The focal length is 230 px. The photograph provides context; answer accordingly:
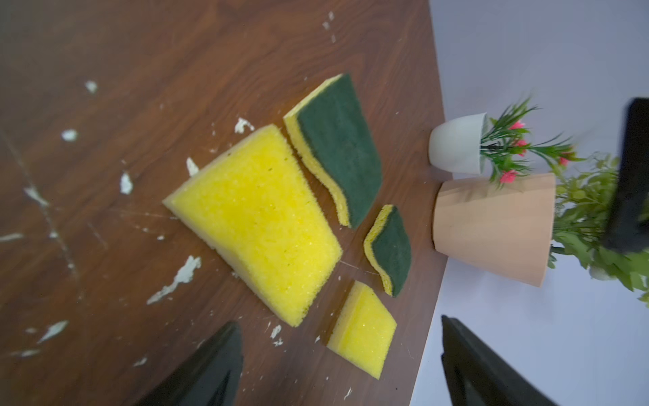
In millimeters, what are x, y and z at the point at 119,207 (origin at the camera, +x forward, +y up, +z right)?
(104, -2, -98)

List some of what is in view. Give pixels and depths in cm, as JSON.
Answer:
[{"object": "yellow sponge", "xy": [256, 218], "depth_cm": 14.4}]

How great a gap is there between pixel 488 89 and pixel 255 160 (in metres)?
0.527

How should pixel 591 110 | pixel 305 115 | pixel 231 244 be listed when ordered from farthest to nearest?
pixel 591 110
pixel 305 115
pixel 231 244

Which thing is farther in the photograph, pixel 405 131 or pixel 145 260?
pixel 405 131

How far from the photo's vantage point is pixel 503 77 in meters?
0.443

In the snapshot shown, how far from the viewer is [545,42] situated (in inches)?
15.16

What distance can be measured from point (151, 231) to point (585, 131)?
0.682m

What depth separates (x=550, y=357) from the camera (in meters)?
0.446

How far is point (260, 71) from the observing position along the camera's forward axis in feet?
0.532

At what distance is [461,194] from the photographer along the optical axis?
42.5 cm

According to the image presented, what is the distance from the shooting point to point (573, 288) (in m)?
0.496

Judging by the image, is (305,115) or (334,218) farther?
(334,218)

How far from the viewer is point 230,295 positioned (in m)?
0.147

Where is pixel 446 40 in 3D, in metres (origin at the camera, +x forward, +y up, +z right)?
(0.444, 0.295, 0.222)

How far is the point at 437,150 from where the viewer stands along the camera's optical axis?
1.312ft

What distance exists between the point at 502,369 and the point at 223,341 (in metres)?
0.093

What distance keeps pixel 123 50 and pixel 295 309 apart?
16.9cm
